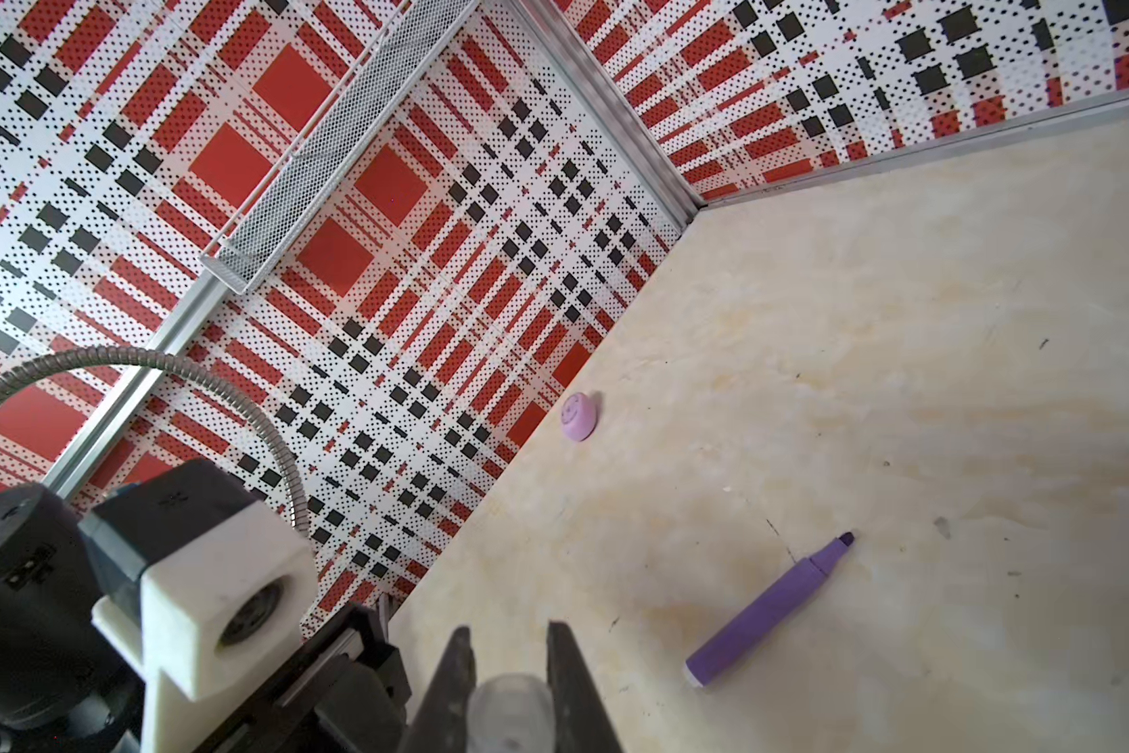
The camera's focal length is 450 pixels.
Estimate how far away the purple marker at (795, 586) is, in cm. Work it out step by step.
Physical span ≈ 12.2 cm
Edge pixels: (688, 680), (853, 536)
Apparent span = sqrt((853 - 688)^2 + (680 - 536)^2) = 219 px
Distance from the camera = focal length * physical span / apparent span = 450 * 12.2 / 219 = 25.1 cm
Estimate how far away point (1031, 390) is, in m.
0.24
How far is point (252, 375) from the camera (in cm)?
58.2
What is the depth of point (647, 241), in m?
0.72
